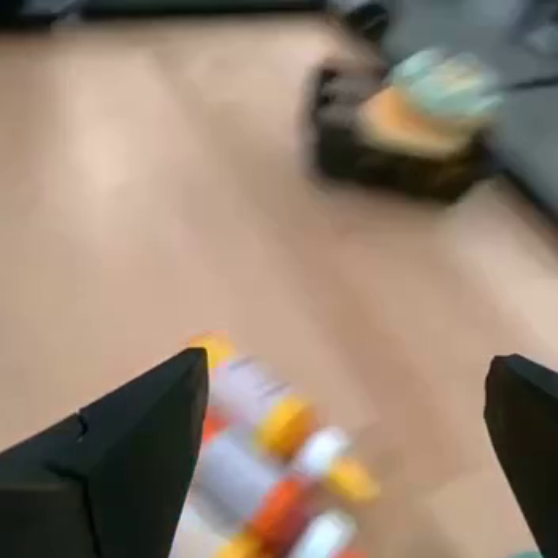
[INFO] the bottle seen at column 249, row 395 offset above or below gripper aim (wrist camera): Down by 8.9 centimeters
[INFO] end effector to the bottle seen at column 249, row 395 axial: 12.7 centimeters
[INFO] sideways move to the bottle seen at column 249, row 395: Left by 3.7 centimeters
